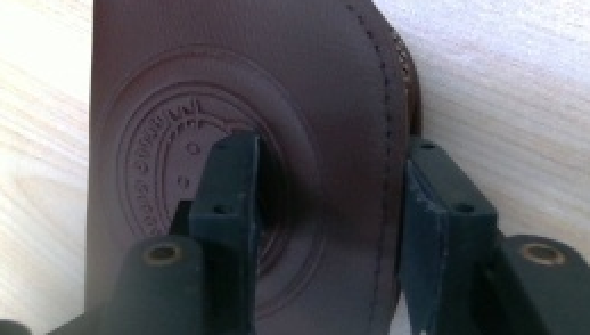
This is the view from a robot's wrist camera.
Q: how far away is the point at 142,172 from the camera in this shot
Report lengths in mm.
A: 118 millimetres
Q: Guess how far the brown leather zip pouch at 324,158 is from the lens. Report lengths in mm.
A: 102 millimetres
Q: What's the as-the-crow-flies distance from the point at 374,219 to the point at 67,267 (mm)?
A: 126 millimetres
